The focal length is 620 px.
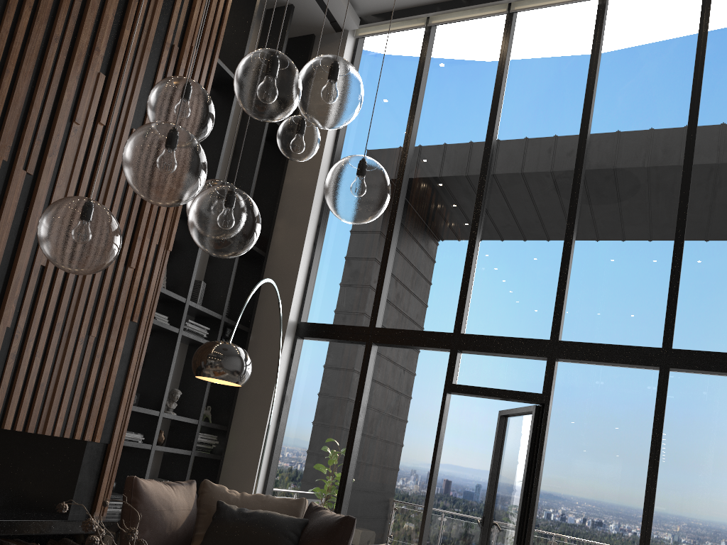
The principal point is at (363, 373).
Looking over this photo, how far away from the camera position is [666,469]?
4751mm

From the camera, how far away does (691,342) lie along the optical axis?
4867 mm

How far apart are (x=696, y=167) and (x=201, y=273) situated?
14.9ft

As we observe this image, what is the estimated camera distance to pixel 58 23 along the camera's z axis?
4004 mm

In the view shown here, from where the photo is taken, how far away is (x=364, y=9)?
21.8 ft

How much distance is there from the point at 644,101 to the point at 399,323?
114 inches

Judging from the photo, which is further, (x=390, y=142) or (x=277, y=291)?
(x=390, y=142)

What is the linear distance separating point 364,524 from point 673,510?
2.56 meters

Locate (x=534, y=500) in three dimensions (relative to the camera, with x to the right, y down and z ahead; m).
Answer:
(1.38, 1.03, 5.01)

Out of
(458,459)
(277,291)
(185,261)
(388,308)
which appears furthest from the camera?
(458,459)

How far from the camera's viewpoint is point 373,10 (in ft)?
21.8

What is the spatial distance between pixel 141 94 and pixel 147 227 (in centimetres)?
98

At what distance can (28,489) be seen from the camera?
14.5ft

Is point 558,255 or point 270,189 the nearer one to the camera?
point 558,255

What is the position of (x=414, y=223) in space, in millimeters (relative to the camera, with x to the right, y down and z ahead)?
(510, -1485, 6158)

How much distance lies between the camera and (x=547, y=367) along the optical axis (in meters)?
5.19

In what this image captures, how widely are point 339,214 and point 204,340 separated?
388 cm

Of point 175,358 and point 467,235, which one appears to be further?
point 467,235

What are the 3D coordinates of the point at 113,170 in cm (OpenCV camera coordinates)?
(-181, -147, 450)

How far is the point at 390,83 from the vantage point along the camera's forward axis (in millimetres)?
6658

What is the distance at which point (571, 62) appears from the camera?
5.81m

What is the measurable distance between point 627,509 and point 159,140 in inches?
173

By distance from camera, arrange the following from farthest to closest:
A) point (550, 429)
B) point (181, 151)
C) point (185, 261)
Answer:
point (185, 261), point (550, 429), point (181, 151)
